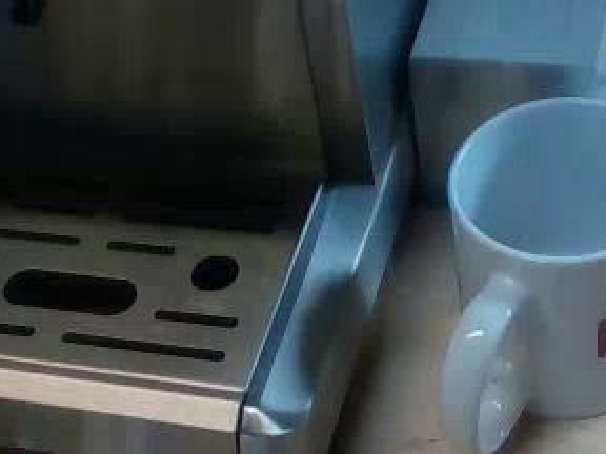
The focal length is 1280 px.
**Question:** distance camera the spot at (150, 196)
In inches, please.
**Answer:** 21.1 inches.

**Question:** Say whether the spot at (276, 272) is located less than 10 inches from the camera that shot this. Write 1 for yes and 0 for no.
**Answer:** 0

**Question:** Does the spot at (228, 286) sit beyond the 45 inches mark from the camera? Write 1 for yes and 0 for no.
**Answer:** 0

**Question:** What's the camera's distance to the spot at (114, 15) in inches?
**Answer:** 19.8 inches.

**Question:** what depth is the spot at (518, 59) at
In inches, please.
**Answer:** 20.5 inches.

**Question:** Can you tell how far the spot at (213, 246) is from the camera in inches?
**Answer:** 20.1 inches.

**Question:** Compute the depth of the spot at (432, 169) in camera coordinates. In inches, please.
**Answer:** 22.5 inches.

